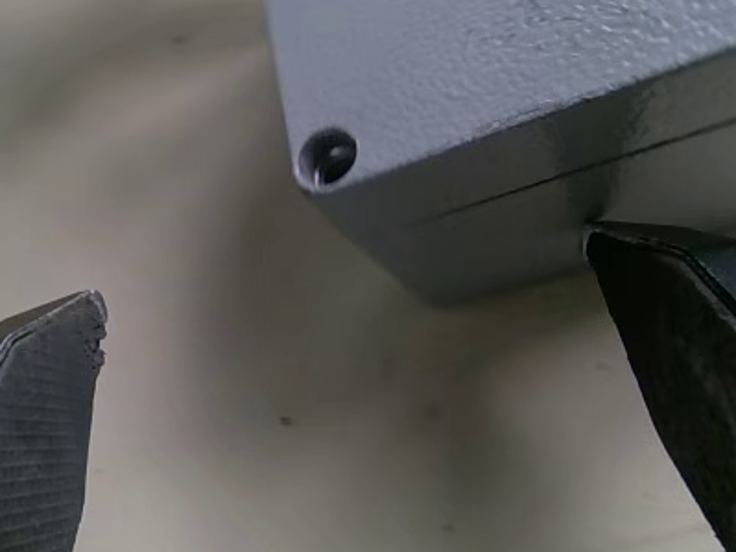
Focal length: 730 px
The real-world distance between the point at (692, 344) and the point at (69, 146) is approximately 14.9 centimetres.
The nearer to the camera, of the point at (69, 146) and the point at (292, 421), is the point at (292, 421).
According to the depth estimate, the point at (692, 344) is 8.2 centimetres from the camera.
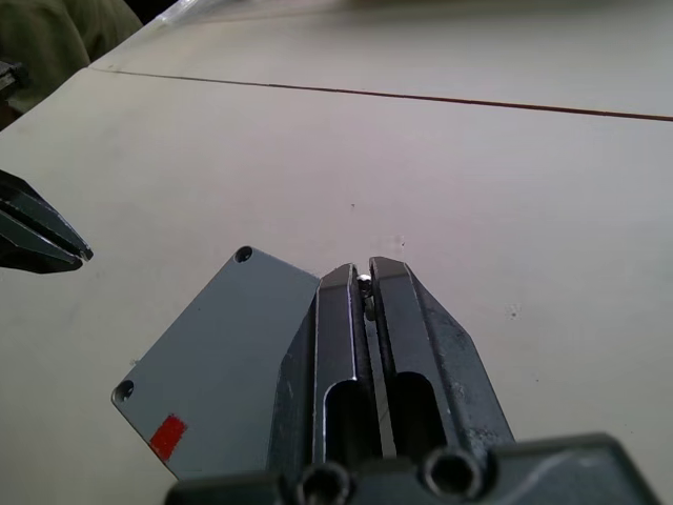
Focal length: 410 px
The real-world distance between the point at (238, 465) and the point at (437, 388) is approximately 6.4 centimetres.
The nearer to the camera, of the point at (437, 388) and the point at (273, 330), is the point at (437, 388).
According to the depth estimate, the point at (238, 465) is 9.9 centimetres from the camera.
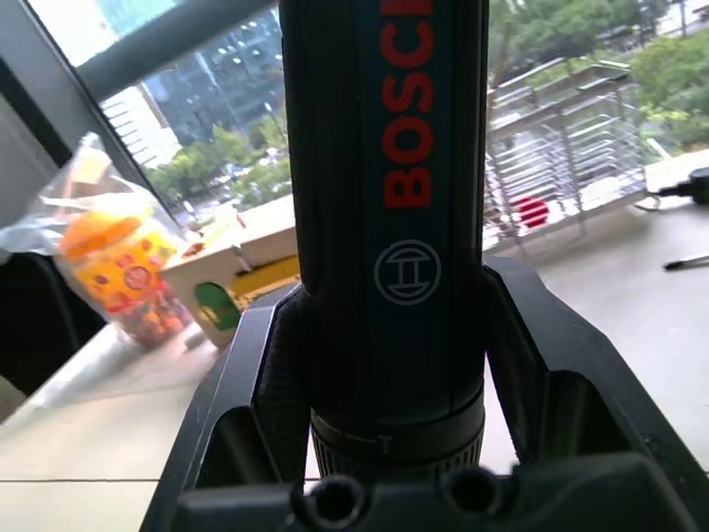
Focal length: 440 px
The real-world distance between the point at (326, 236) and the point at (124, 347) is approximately 63.7 centimetres.
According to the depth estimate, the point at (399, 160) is 6.5 centimetres from the camera.
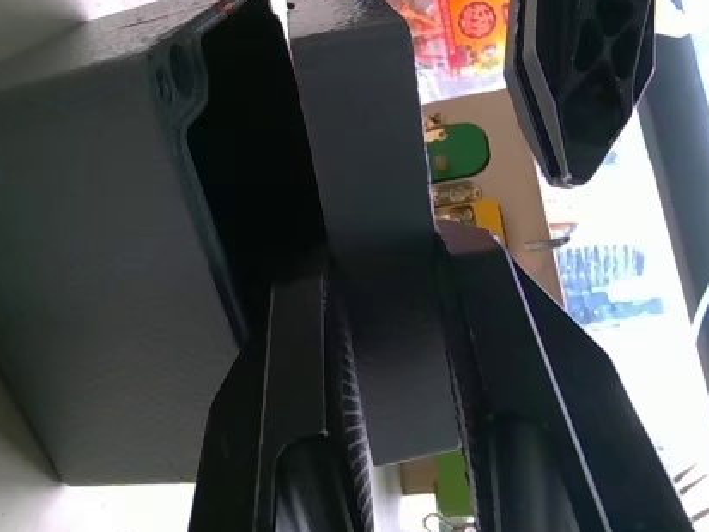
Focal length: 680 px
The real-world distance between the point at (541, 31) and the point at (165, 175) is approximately 8.9 centimetres.
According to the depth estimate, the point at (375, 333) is 9.8 centimetres from the camera.
